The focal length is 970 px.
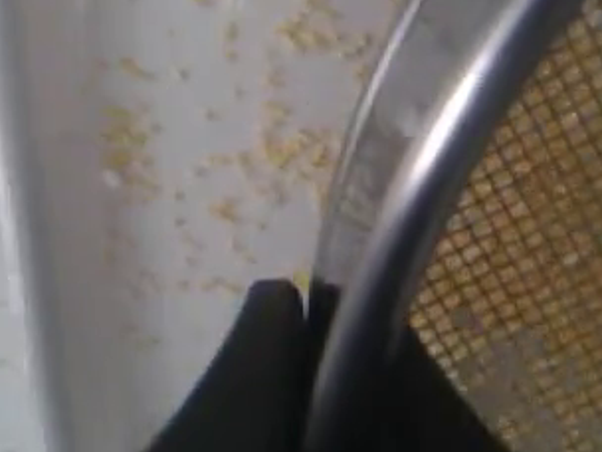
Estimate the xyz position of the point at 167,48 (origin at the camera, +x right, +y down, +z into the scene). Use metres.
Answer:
(-0.022, -0.029, 0.159)

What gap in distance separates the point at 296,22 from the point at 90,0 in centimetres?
3.4

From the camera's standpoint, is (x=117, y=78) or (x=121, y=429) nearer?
(x=117, y=78)

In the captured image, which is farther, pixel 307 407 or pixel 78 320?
pixel 78 320

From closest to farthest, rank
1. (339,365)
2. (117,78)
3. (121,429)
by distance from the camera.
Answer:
1. (339,365)
2. (117,78)
3. (121,429)

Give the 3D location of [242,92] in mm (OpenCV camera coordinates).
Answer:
(-10, -23, 165)

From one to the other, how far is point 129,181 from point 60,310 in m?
0.026

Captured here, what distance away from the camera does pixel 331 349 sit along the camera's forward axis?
0.088 metres

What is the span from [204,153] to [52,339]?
0.042 meters

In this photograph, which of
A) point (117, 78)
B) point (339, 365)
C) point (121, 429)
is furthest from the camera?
point (121, 429)

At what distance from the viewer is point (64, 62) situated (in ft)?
0.511

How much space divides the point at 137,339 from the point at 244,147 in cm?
4.0

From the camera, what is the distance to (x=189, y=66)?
161 millimetres

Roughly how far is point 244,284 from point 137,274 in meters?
0.019

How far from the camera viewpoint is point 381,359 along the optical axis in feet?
0.288

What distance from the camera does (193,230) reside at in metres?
0.174

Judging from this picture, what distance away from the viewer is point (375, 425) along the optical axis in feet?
0.285

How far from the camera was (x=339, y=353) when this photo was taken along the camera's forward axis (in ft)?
0.288

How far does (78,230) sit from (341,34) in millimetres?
56

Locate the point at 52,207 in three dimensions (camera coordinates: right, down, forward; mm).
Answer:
(-42, -3, 165)

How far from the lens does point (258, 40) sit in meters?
0.162

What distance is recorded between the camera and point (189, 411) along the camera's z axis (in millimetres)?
89
